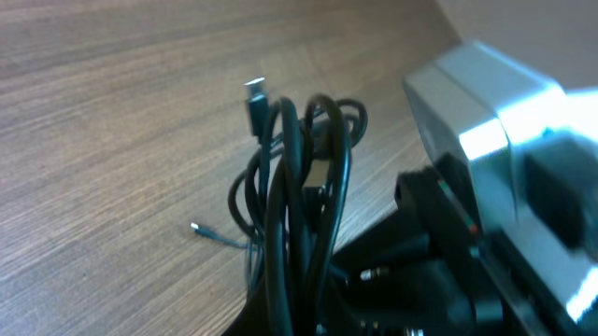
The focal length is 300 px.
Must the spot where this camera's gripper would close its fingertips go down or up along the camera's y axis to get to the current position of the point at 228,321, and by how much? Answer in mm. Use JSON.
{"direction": "down", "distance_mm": 113}

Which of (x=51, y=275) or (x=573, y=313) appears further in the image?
(x=51, y=275)

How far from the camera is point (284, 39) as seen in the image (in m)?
0.439

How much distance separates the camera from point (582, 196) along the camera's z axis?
72 mm

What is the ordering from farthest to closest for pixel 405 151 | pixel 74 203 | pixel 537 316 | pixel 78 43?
1. pixel 405 151
2. pixel 78 43
3. pixel 74 203
4. pixel 537 316

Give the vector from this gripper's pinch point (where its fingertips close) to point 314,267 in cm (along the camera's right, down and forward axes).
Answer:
(0.5, -0.8, -1.6)

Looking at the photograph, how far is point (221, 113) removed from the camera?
0.355 m

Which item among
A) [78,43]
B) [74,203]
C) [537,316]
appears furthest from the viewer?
[78,43]

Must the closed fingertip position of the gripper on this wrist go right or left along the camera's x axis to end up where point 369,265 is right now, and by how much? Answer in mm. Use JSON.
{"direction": "right", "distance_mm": 28}

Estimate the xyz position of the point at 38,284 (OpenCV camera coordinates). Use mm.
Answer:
(-202, 90, 232)

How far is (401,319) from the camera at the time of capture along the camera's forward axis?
103mm

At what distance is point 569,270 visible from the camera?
0.106 m

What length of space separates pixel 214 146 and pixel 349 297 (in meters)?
0.263

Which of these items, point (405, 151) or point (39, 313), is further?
point (405, 151)

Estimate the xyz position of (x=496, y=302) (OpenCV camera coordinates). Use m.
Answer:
(0.064, 0.043, 0.097)

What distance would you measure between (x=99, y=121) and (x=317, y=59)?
30.4cm

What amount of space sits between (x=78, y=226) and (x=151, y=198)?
0.061m

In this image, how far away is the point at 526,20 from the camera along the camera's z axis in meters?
0.630

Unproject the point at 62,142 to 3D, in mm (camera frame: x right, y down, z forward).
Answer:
(-212, -24, 268)

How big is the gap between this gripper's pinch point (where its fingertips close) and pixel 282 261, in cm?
2.2

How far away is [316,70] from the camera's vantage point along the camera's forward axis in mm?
452

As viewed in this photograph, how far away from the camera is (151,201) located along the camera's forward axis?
28.9 centimetres

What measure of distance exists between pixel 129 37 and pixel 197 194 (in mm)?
189

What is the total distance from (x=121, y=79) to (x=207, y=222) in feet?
0.565

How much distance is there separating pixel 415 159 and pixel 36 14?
51.0cm

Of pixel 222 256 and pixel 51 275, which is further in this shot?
pixel 222 256

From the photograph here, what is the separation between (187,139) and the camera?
1.065 ft
